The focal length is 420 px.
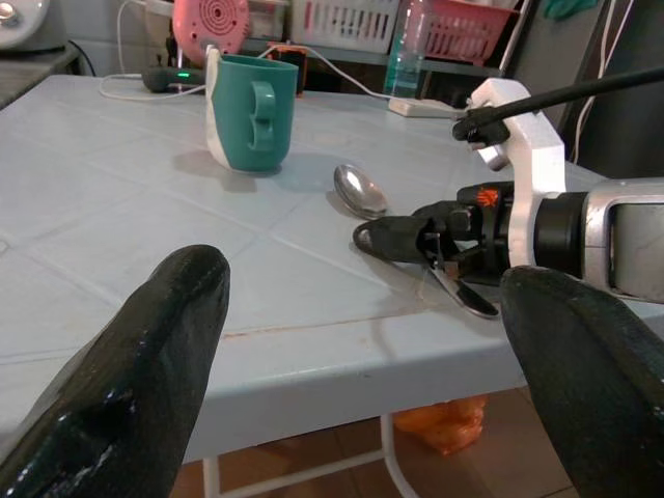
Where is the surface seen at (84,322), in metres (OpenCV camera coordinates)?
(-0.119, 0.035, 0.196)

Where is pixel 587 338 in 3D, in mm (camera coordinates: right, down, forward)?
(42, 15, 70)

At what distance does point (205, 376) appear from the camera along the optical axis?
3.42 inches

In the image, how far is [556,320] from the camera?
7.8 centimetres

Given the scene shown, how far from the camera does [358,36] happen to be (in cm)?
82.8

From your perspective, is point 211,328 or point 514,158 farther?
point 514,158

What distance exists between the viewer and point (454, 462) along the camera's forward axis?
2.910 feet

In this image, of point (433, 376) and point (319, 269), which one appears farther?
point (319, 269)

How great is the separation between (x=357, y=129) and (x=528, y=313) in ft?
1.85

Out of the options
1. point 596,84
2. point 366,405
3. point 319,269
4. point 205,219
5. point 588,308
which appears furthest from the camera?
point 205,219

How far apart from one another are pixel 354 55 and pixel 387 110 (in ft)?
0.50

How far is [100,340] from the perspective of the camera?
64mm

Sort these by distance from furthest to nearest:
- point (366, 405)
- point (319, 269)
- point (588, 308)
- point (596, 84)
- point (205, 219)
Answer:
point (205, 219) > point (319, 269) > point (366, 405) > point (596, 84) > point (588, 308)

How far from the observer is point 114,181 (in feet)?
1.12

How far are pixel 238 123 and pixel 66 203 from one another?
0.14m

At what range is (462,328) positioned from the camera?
0.23 m

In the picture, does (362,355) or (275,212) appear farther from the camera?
(275,212)

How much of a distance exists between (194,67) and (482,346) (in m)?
0.67

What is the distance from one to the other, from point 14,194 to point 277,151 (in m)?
0.20

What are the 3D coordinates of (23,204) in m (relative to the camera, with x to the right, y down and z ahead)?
(-0.215, -0.029, 0.286)

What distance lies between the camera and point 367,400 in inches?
8.30

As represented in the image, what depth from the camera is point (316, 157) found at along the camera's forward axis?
46.8 cm

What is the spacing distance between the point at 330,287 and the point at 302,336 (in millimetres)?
47
